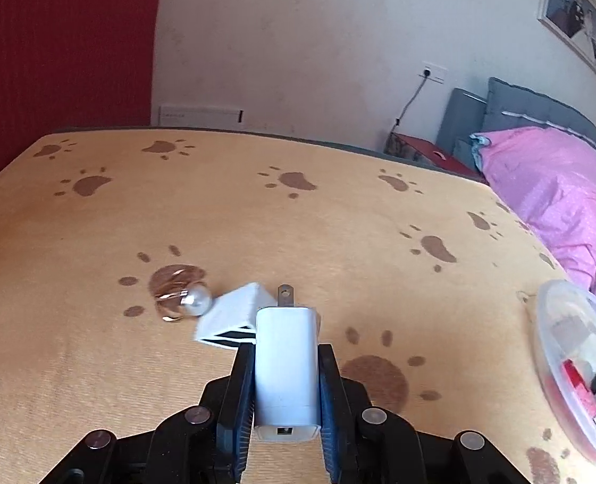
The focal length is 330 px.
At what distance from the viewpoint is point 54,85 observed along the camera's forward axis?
0.420 metres

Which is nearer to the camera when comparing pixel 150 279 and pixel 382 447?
pixel 382 447

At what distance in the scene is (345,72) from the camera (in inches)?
57.34

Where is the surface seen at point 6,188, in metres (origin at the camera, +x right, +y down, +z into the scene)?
(-0.319, -0.068, 0.251)

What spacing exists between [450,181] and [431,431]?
0.438 m

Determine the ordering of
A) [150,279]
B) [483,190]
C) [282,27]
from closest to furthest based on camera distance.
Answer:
[150,279] < [483,190] < [282,27]

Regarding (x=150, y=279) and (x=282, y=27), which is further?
(x=282, y=27)

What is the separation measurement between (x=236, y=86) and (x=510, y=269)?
144.6 centimetres

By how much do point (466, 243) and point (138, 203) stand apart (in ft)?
1.120

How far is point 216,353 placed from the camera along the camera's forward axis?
17.1 centimetres

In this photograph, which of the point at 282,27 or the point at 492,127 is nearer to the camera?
the point at 282,27

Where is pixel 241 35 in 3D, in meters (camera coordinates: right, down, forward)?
(-0.247, -0.957, 1.278)

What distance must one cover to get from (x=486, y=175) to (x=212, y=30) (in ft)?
4.724

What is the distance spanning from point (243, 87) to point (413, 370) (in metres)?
1.521

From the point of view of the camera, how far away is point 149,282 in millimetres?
201

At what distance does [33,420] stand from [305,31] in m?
1.629

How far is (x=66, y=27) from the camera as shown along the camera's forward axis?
1.324ft

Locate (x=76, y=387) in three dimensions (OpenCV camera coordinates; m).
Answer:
(-0.116, 0.074, 0.130)

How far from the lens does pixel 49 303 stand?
6.48 inches

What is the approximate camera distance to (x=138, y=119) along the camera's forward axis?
3.712 ft

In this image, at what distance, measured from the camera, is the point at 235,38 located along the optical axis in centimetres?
128.1

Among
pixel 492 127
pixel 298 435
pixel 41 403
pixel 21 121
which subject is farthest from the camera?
pixel 492 127

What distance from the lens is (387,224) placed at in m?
0.326
